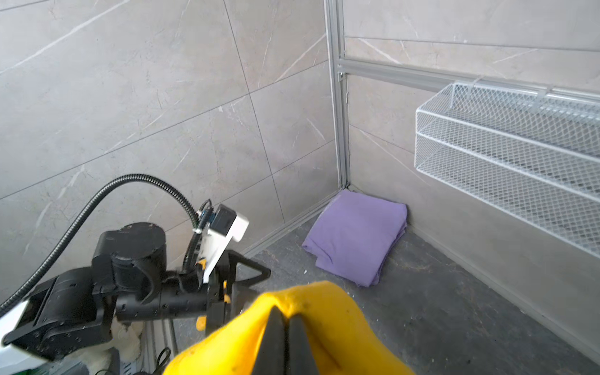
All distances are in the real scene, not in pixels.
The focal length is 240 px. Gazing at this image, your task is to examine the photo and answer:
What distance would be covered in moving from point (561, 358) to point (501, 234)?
0.740 ft

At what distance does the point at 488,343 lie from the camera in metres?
0.524

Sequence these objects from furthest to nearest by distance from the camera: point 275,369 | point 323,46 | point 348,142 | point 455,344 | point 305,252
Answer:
point 348,142 > point 305,252 > point 323,46 > point 455,344 > point 275,369

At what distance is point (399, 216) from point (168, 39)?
71.8 cm

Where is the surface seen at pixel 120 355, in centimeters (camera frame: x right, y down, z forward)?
(-44.1, 38.2, 59.0)

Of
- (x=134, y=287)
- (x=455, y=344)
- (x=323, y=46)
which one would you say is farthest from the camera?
(x=323, y=46)

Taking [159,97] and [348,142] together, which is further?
[348,142]

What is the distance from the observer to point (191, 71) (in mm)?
532

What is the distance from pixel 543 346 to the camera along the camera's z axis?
508 millimetres

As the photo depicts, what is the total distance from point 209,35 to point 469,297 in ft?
2.681

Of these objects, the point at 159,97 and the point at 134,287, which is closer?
the point at 134,287

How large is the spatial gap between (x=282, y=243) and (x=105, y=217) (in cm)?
48.1

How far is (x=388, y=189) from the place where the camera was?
2.570 feet

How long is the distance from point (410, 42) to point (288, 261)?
0.608 m

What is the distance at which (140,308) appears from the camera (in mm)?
292

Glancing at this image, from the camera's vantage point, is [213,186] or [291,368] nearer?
[291,368]

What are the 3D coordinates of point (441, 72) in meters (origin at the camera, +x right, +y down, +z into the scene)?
(0.277, -0.212, 0.477)

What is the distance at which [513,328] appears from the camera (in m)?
0.536

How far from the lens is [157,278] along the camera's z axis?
285 mm

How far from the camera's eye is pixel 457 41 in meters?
0.431

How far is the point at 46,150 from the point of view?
0.464m

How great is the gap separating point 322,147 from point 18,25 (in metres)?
0.718

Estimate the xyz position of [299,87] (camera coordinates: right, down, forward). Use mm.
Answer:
(-2, -270, 688)
